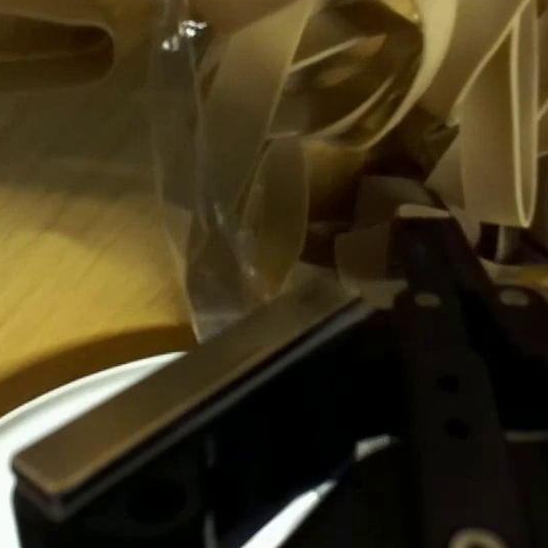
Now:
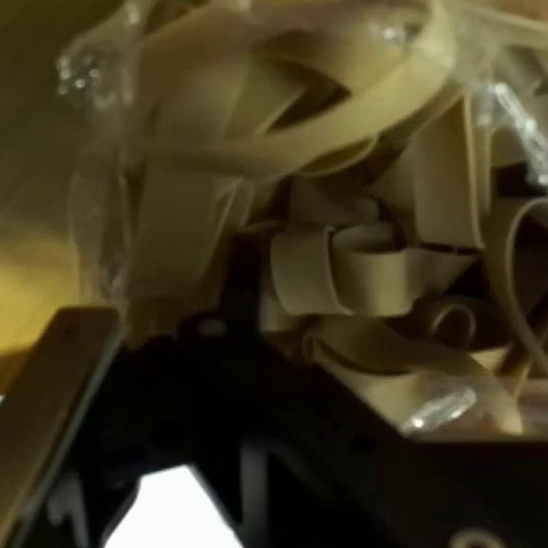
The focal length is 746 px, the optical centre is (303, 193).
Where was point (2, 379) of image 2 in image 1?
[96, 360]
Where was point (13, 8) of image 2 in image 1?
[134, 41]
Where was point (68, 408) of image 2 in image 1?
on the gripper
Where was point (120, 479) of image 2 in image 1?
on the gripper
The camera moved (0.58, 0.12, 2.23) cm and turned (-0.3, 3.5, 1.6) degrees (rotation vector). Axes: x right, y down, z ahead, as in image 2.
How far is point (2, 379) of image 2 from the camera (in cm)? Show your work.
Match in image 1: (96, 360)
Lens distortion: small
Without the rotation = (96, 360) rotated by (0.3, -3.5, -1.6) degrees = (51, 365)
Shift in x = 51 - 2 = 49 px
Pixels from centre = 51 - 303 = -252 px
Depth = (focal length · move right - pixels from centre · move ahead) / shift = (746 · 0.58 - (-252) · 2.23) / 49 = (432.68 - (-561.96)) / 49 = 994.64 / 49 = 20.3 cm
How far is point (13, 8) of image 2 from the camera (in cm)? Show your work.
Match in image 1: (134, 41)
Lens distortion: small
Without the rotation = (134, 41) rotated by (0.3, -3.5, -1.6) degrees = (81, 40)
Shift in x = 81 - 13 = 68 px
Pixels from centre = 81 - 303 = -222 px
Depth = (focal length · move right - pixels from centre · move ahead) / shift = (746 · 0.58 - (-222) · 2.23) / 68 = (432.68 - (-495.06)) / 68 = 927.74 / 68 = 13.6 cm
